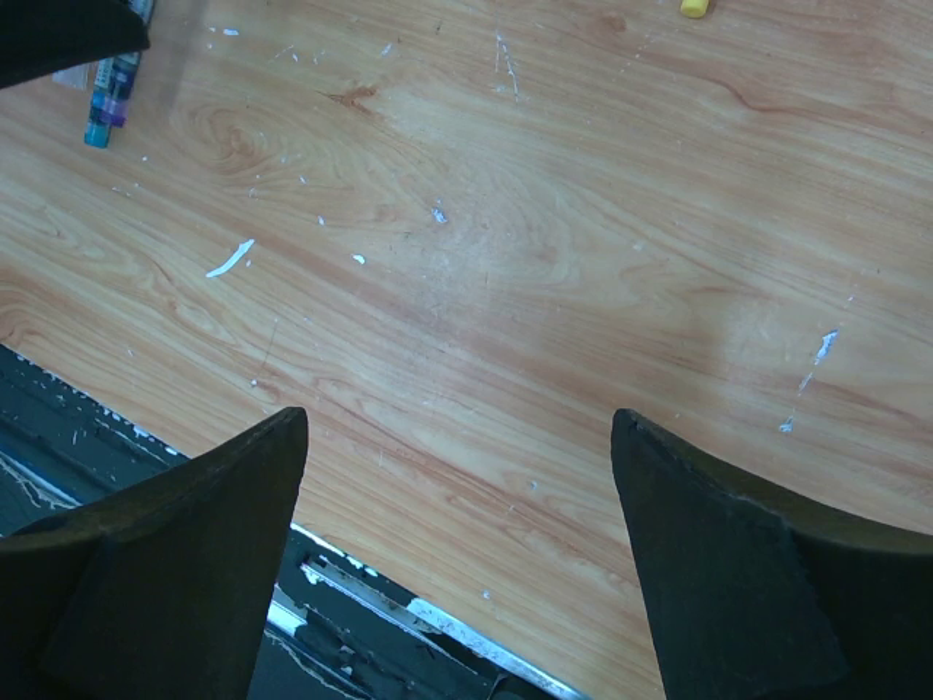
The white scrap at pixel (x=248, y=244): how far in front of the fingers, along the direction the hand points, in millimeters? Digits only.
135

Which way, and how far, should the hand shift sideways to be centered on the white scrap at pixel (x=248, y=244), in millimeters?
left by 98

